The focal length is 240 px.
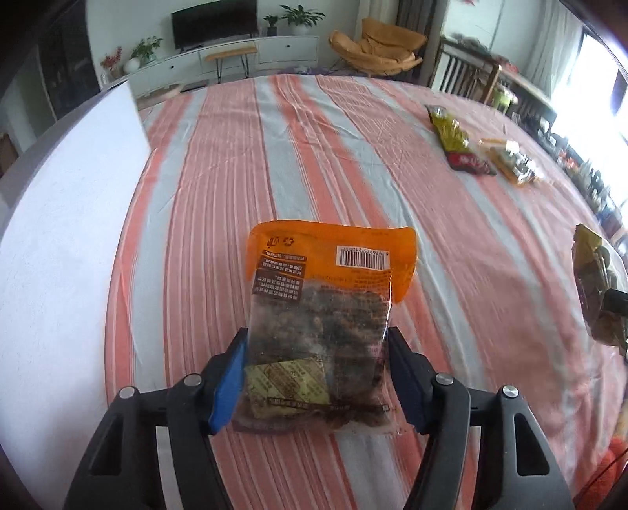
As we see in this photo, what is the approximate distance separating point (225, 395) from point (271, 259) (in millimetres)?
64

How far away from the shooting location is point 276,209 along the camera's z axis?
0.172 m

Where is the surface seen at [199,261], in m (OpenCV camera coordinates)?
(-0.078, -0.005, 0.149)

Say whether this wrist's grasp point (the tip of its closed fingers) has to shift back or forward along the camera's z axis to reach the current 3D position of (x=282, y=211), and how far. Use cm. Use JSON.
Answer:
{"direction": "forward", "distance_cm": 4.1}

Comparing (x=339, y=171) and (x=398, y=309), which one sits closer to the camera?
(x=398, y=309)

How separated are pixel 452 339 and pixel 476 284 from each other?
52 millimetres

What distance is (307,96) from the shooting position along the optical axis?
28.5cm

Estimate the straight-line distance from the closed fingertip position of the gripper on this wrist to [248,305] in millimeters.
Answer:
42

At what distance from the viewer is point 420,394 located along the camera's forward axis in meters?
0.068

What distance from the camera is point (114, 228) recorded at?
0.146 metres

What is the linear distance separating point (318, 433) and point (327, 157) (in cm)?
21.4

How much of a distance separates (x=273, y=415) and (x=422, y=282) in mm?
119

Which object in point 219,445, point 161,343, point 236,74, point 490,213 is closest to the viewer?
point 219,445

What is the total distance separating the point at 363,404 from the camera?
92 mm

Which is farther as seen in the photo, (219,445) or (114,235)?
(114,235)

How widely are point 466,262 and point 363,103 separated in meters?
0.269

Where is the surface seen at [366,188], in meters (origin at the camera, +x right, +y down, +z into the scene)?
(0.040, -0.067, 0.189)

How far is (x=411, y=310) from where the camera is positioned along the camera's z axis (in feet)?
0.456

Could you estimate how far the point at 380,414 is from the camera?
0.304 ft

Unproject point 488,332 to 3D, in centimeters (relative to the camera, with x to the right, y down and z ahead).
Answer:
(11.8, 4.3, 13.2)

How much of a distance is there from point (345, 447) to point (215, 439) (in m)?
0.068

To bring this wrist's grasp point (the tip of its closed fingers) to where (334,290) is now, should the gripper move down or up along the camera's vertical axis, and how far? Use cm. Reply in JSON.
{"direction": "up", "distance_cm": 2.5}

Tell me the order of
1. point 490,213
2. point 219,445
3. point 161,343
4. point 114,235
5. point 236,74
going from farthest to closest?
point 236,74
point 490,213
point 114,235
point 161,343
point 219,445

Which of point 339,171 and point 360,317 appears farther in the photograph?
point 339,171

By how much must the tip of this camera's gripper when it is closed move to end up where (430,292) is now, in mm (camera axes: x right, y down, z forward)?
(74, -20, 14)

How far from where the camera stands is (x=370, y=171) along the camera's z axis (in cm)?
20.2

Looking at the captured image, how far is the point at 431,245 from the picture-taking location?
6.47 inches
